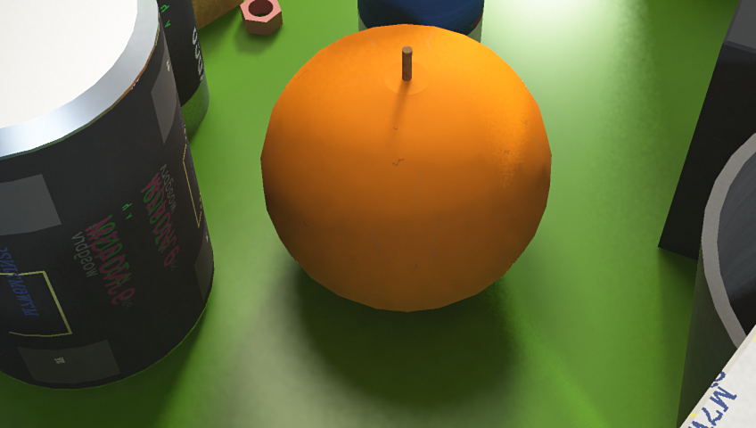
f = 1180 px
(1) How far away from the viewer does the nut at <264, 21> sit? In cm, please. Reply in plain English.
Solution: The distance between the lens and the nut at <264, 21> is 41 centimetres.
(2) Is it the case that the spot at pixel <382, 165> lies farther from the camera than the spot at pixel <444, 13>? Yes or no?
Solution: No
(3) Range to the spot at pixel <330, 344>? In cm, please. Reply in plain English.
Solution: From the look of it, the spot at pixel <330, 344> is 34 centimetres from the camera.
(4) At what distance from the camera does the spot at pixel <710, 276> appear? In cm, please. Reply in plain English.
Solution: The range from the camera to the spot at pixel <710, 276> is 23 centimetres.
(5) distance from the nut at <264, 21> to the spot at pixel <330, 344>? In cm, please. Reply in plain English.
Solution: The segment joining the nut at <264, 21> and the spot at pixel <330, 344> has a length of 13 centimetres.
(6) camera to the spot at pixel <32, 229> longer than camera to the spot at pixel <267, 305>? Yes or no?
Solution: No
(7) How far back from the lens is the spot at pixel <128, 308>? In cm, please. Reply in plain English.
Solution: The distance between the lens and the spot at pixel <128, 308> is 30 centimetres.
